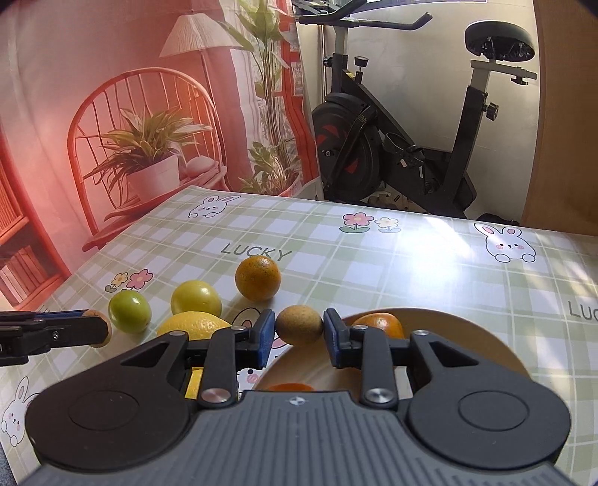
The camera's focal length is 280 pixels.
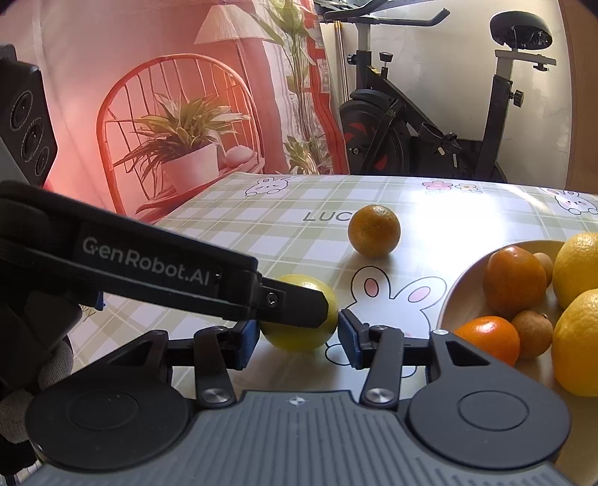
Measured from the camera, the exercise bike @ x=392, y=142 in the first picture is 72.4 cm away.
